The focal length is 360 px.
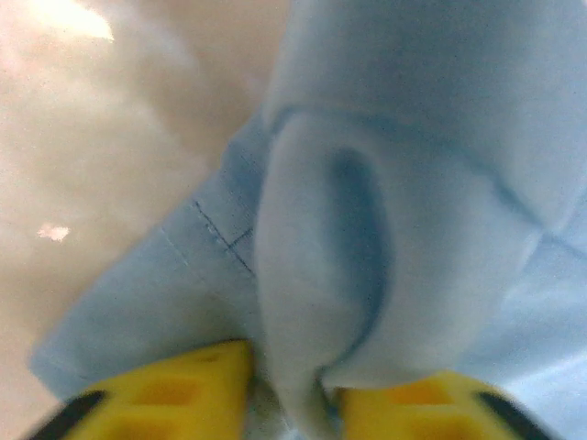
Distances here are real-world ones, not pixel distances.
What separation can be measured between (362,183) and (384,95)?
0.59 inches

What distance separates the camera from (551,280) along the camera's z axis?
0.272 feet

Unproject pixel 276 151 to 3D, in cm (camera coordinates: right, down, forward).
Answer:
(-0.2, -1.3, 6.6)

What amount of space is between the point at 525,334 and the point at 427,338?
0.04 metres

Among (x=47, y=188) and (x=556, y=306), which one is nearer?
(x=47, y=188)

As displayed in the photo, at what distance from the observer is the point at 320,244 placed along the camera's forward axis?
0.06m

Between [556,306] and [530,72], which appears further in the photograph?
[556,306]

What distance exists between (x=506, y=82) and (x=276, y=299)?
5.6cm

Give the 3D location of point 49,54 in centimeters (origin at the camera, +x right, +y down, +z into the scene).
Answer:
(-3.8, -2.7, 5.8)

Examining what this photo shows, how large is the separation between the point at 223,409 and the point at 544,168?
75 mm

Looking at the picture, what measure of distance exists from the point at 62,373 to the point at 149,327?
0.079ft

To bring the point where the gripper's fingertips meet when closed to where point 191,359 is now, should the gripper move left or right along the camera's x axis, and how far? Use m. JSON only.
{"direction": "left", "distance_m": 0.021}

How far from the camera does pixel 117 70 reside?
0.198 ft

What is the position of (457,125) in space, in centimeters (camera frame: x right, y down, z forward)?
(2.9, -1.7, 6.1)

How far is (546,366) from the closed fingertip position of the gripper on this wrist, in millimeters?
69

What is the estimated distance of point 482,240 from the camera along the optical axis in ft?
0.21

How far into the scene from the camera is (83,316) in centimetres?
7.8

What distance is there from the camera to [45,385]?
8.5cm

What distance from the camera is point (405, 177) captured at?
0.202 ft

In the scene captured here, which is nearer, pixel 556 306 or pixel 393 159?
pixel 393 159

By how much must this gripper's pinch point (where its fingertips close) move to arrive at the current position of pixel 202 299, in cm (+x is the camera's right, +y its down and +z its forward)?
(-2.0, -1.7, -1.4)

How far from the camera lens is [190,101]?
0.07m

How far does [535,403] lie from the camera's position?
0.340ft
